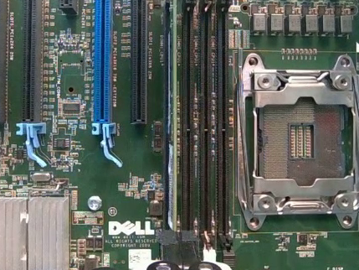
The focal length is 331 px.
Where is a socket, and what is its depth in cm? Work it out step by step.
Pixel: (303, 132)
Edge pixels: (302, 71), (304, 214)
Span in pixels = √((304 − 302)² + (214 − 71)²) = 143 px
Real span ≈ 8.4 cm
Depth = focal length × real span ÷ span in pixels = 331 × 8.4 ÷ 143 = 19.4 cm
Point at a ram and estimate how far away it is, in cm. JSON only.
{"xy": [168, 100], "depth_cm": 19.0}
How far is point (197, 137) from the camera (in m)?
0.192
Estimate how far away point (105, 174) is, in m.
0.192
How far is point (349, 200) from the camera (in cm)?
19.1
